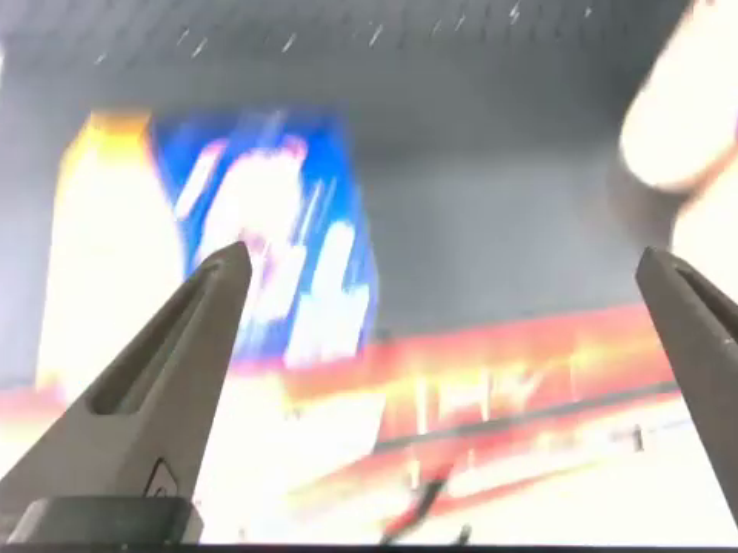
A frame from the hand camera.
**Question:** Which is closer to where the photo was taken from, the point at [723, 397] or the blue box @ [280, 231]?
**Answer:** point at [723, 397]

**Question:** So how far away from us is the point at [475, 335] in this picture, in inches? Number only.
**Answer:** 13.1

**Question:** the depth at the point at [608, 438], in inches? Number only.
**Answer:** 12.3

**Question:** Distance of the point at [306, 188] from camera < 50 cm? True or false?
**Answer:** True

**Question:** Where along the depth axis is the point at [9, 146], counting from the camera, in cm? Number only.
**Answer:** 40.9

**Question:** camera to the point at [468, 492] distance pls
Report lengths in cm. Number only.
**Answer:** 29.7

